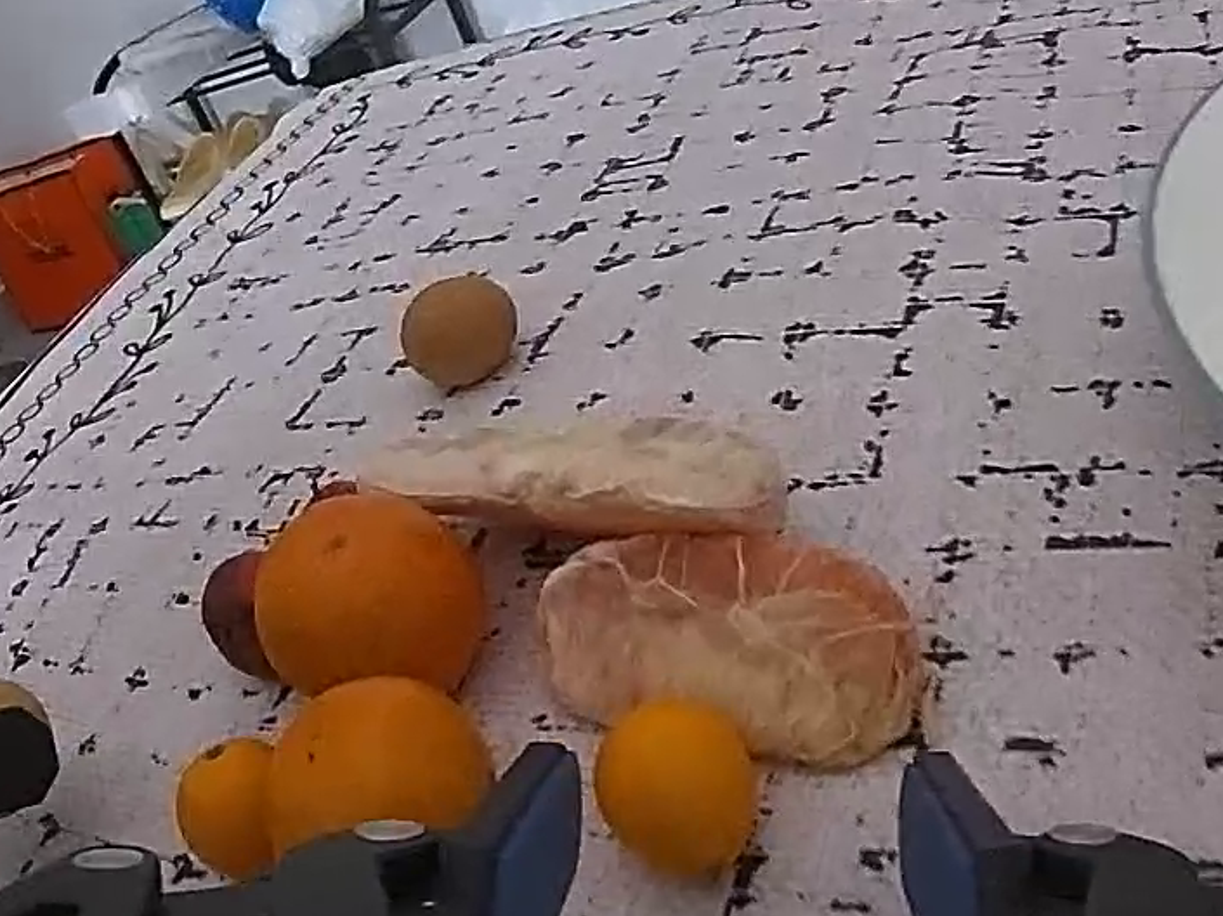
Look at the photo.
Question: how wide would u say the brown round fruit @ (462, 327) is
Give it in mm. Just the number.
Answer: 28

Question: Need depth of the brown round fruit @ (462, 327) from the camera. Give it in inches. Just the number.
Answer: 11.6

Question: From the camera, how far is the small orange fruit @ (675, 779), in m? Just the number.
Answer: 0.181

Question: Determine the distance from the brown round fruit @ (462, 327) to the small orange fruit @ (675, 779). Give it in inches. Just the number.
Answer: 5.8

